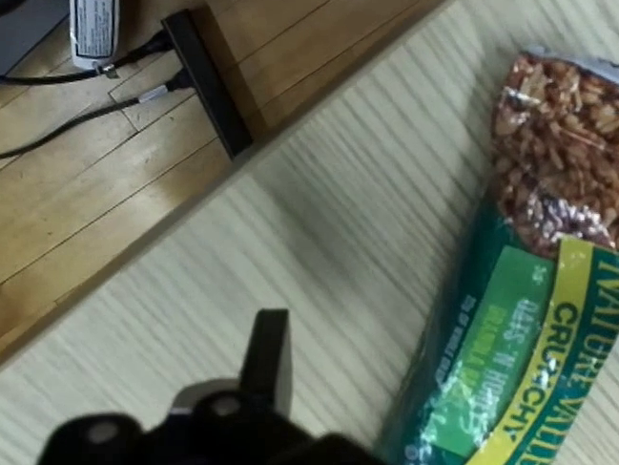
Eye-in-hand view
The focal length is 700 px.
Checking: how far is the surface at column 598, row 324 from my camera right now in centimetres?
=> 15.5
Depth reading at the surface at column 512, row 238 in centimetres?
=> 15.4
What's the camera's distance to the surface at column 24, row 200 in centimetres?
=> 100.9
